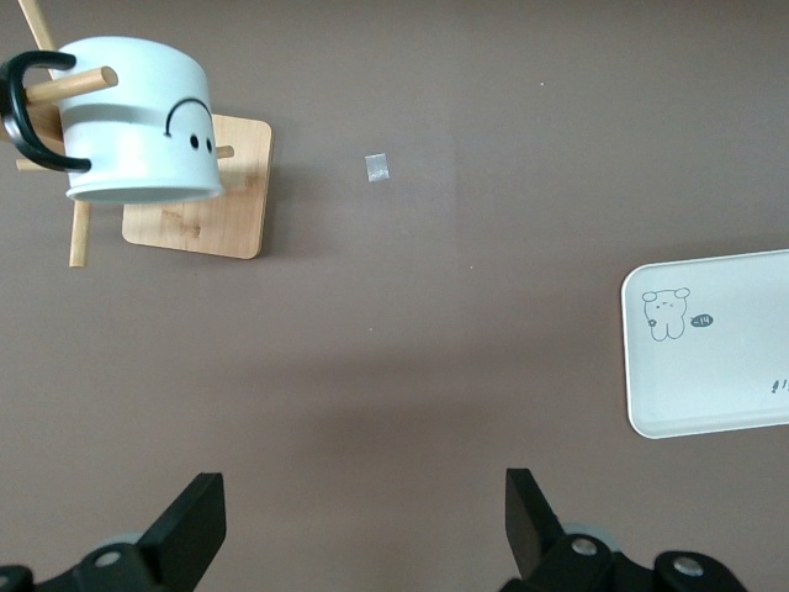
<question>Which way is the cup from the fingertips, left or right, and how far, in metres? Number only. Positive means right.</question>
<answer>-0.140</answer>
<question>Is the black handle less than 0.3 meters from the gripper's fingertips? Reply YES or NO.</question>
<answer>YES</answer>
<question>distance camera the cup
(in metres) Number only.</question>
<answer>0.274</answer>
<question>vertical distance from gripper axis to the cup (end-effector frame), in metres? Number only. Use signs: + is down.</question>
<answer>-0.148</answer>
